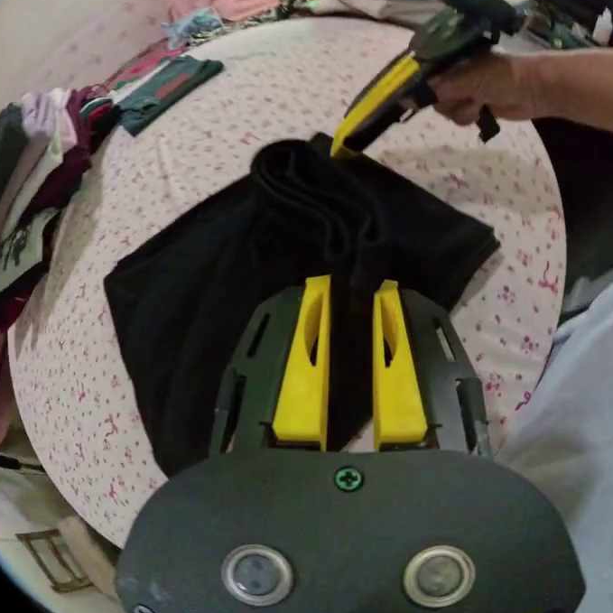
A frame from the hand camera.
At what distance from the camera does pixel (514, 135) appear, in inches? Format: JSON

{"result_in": 9.9}

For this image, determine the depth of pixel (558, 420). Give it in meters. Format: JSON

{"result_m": 0.135}

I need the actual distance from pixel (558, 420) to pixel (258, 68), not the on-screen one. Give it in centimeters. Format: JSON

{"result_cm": 82.3}

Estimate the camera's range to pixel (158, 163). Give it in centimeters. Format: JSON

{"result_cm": 40.4}

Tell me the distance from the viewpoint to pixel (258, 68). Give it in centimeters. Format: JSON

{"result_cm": 44.8}

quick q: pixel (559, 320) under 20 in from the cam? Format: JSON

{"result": true}

